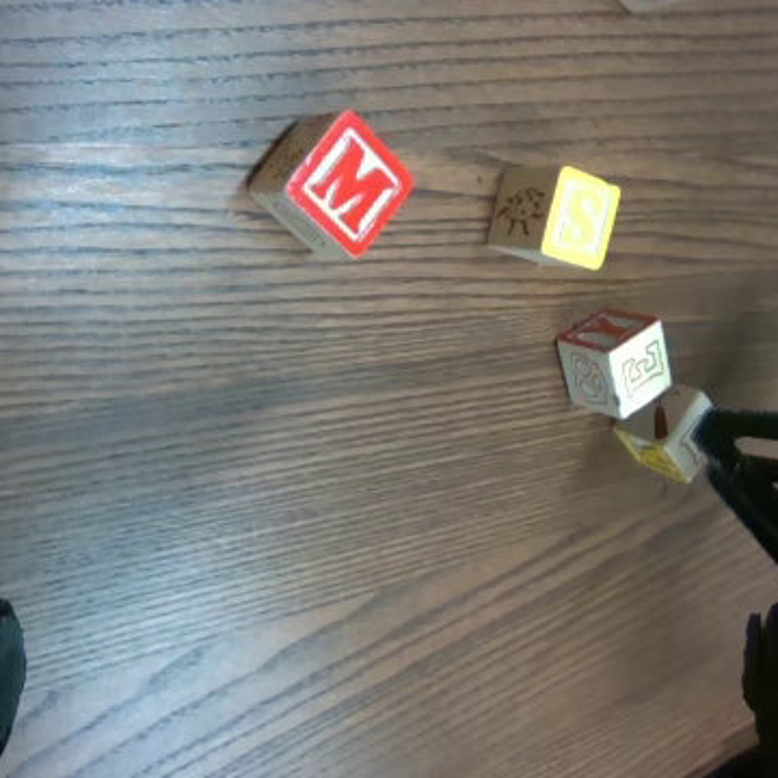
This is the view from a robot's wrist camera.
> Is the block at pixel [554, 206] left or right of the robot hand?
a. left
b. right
b
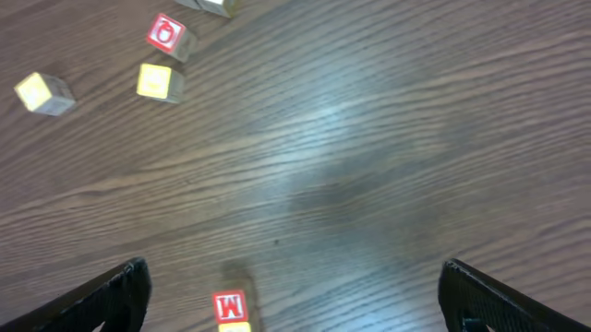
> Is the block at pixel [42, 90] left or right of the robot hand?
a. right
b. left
b
